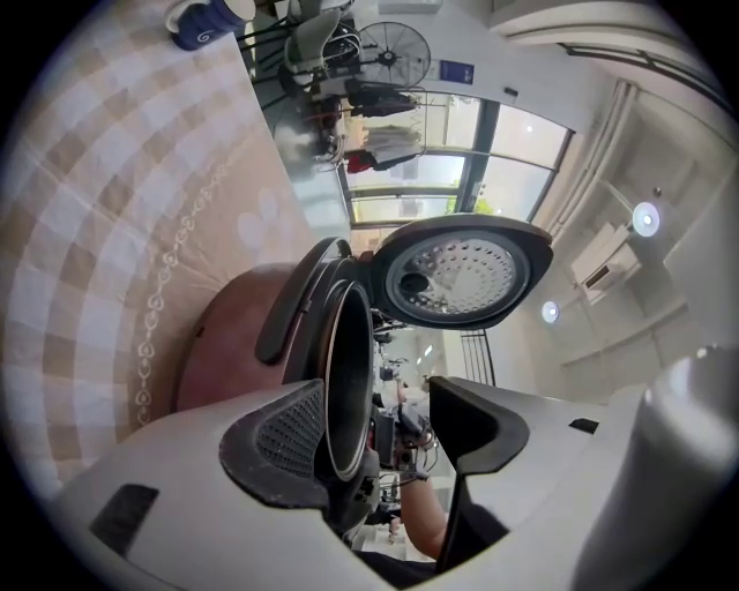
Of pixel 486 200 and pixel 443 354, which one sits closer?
pixel 486 200

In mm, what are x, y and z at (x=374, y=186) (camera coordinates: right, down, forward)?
(-15, -2054, 3007)

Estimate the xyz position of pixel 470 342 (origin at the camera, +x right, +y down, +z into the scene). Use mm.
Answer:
(2630, 1315, 4435)

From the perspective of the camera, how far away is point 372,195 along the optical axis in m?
3.170

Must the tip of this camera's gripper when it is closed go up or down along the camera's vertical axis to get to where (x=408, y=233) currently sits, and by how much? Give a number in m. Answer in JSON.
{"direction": "up", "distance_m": 0.125}

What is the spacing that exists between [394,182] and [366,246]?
1312 mm

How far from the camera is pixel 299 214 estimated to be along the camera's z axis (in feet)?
1.323

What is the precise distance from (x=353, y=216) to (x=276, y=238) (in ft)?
11.938

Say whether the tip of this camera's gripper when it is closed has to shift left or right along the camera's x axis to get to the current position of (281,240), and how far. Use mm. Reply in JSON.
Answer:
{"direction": "left", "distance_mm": 208}

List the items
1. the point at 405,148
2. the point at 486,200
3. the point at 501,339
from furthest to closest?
the point at 501,339 → the point at 486,200 → the point at 405,148

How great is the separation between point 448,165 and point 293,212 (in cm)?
334.2

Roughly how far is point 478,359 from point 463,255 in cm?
505.1

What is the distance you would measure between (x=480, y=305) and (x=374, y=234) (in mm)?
3670

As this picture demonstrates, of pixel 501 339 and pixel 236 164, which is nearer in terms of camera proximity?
pixel 236 164

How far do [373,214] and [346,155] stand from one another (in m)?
1.355

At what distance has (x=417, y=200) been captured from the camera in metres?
3.222

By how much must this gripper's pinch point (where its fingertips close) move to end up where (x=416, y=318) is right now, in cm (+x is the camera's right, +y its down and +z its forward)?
(7.2, -0.8, 22.9)

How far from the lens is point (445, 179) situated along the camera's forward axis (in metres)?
2.782

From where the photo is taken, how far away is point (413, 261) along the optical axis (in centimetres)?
23.9

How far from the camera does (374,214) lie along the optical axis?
11.642 feet

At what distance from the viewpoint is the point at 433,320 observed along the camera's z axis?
1.121ft

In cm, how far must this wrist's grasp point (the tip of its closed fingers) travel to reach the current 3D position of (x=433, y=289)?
20.5

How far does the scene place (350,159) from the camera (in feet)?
7.530

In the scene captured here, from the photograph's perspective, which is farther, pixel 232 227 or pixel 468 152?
pixel 468 152

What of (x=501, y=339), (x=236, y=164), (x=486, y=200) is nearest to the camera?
(x=236, y=164)

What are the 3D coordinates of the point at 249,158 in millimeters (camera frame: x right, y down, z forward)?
(-216, -236, 218)

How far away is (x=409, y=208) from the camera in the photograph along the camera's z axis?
3399mm
